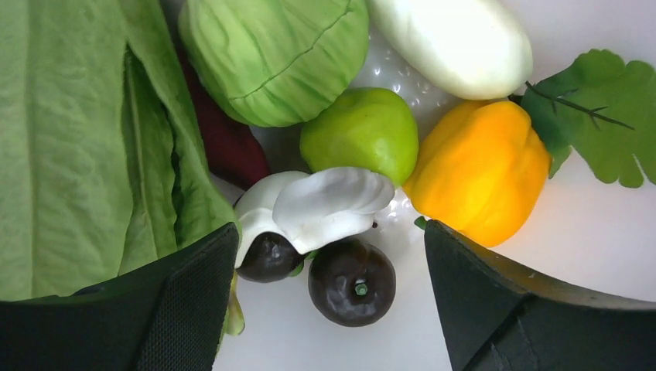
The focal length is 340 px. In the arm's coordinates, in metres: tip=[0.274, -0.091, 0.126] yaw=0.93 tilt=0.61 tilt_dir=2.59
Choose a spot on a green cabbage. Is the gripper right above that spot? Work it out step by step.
Green cabbage: at (276, 50)
Spot straight below the gripper: (335, 216)
Gap right in the picture: about -0.025 m
Gap up in the picture: about 0.076 m
Picture right, in the arm's axes = (cos(yaw), sin(yaw)) = (cos(0.93), sin(0.93)) = (0.598, 0.802)
Picture up, in the arm's axes = (-sin(yaw), cos(yaw)) = (-0.802, 0.598)
Move = gap right * picture right + gap up * picture up = -0.025 * (0.598, 0.802) + 0.076 * (-0.802, 0.598) = (-0.076, 0.025) m
New position = tip + move = (0.274, -0.091) + (-0.076, 0.025) = (0.198, -0.066) m
Distance to move = sqrt((-0.076)^2 + 0.025^2) = 0.080 m
Lined up (within 0.02 m)? 0.080 >= 0.02, so no
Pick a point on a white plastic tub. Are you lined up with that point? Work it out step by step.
White plastic tub: at (584, 239)
Spot straight below the gripper: (335, 216)
Gap right in the picture: about 0.123 m
Gap up in the picture: about -0.012 m
Picture right, in the arm's axes = (cos(yaw), sin(yaw)) = (cos(0.93), sin(0.93)) = (0.598, 0.802)
Picture up, in the arm's axes = (-sin(yaw), cos(yaw)) = (-0.802, 0.598)
Move = gap right * picture right + gap up * picture up = 0.123 * (0.598, 0.802) + (-0.012) * (-0.802, 0.598) = (0.083, 0.091) m
New position = tip + move = (0.274, -0.091) + (0.083, 0.091) = (0.357, 0.000) m
Distance to move = sqrt(0.083^2 + 0.091^2) = 0.123 m
Lined up (within 0.02 m)? 0.123 >= 0.02, so no
